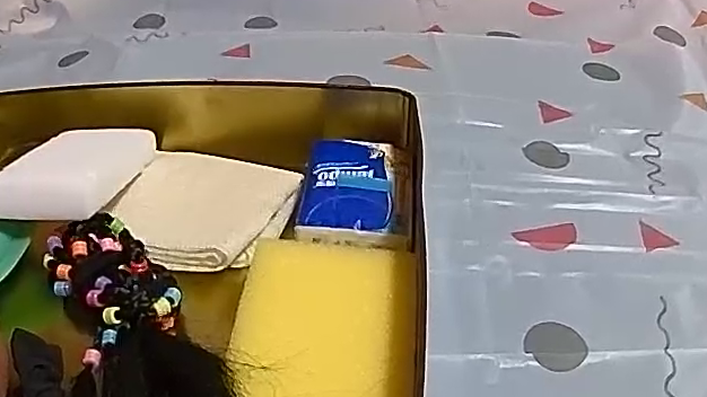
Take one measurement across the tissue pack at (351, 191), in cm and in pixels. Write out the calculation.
Real size ≈ 5.0 cm
Edge pixels: (303, 187), (407, 197)
Apparent size = √((407 - 303)² + (197 - 187)²) = 104 px
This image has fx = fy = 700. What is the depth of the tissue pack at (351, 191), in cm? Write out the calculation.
Depth = focal length × real size / apparent size = 700 × 5.0 / 104 = 33.7 cm
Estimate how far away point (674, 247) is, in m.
0.35
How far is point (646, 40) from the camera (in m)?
0.52
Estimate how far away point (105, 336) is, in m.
0.27
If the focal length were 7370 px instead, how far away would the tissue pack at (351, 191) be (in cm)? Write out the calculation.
Depth = focal length × real size / apparent size = 7370 × 5.0 / 104 = 354.3 cm
